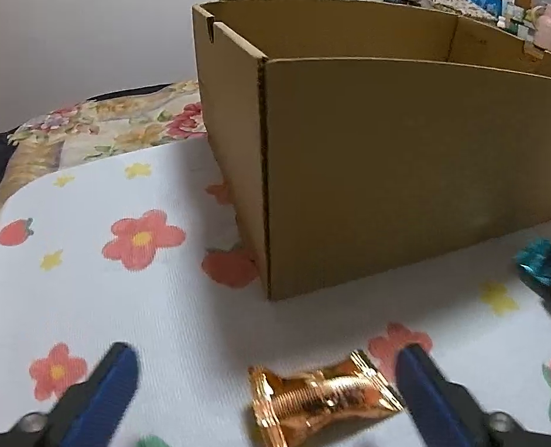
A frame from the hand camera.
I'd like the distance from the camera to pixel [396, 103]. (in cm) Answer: The camera is 12.3 cm from pixel [396, 103].
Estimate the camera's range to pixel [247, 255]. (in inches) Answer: Roughly 8.3 in from the viewpoint.
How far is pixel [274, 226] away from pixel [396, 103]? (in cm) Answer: Best guess: 7.0 cm.
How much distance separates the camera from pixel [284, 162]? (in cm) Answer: The depth is 12.9 cm.
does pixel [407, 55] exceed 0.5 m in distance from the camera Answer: No.
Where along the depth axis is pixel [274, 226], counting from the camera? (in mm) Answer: 150 mm.
